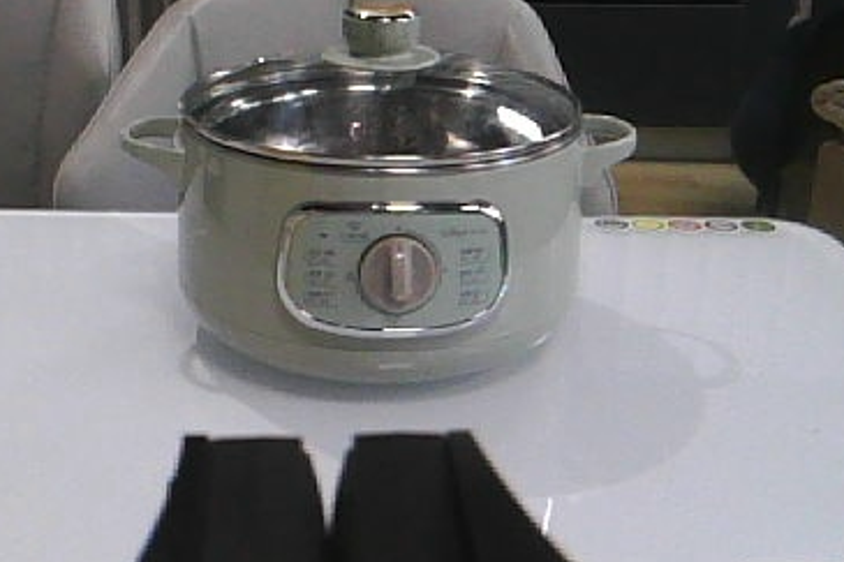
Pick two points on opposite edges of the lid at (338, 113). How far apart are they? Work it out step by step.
True span ≈ 22.7 cm
Edges: (183, 113), (579, 113)
Apparent span = 579 - 183 = 396 px
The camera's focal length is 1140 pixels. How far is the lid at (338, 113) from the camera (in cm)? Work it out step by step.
Distance from the camera = focal length × true span / apparent span = 1140 × 22.7 / 396 = 65.3 cm
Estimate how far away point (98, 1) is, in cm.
143.1
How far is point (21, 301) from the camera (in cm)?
74.9
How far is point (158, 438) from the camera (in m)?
0.595
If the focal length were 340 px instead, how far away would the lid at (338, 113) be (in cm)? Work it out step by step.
Distance from the camera = focal length × true span / apparent span = 340 × 22.7 / 396 = 19.5 cm
